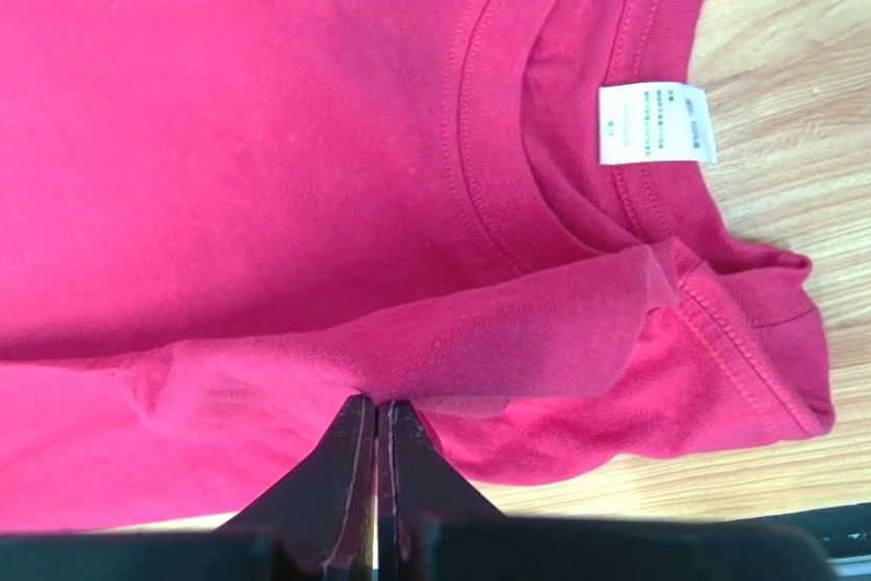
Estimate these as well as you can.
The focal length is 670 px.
**The white label is fixed in place; which horizontal direction should the t-shirt seen at (141, 204) be shifted to reach it?**
Right.

**So the gripper opens to 2 centimeters. Is the white label too wide for it?**
Yes.

